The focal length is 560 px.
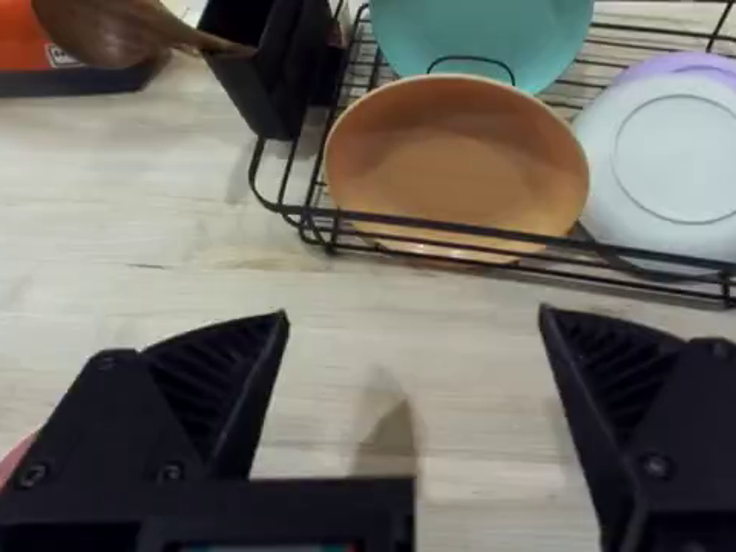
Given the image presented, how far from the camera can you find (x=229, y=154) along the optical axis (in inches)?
20.43

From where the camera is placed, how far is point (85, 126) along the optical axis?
546 mm

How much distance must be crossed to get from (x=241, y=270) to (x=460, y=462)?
22.9 cm

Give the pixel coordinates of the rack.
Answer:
[522,246]

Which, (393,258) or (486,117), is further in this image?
(393,258)

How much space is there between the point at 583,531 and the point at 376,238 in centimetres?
24.8

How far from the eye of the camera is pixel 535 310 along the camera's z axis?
0.432m

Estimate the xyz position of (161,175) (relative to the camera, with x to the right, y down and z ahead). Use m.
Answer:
(-0.184, -0.090, 0.515)

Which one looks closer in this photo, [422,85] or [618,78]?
[422,85]

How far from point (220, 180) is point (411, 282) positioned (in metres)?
0.198

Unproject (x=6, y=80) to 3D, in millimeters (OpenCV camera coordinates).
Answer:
(-340, -185, 550)

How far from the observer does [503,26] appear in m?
0.463

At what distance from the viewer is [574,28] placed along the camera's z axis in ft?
1.430

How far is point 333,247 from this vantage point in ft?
1.535

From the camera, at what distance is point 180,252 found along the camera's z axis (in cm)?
48.0

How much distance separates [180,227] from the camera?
0.490m

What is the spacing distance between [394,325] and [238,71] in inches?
8.61

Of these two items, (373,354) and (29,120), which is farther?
(29,120)
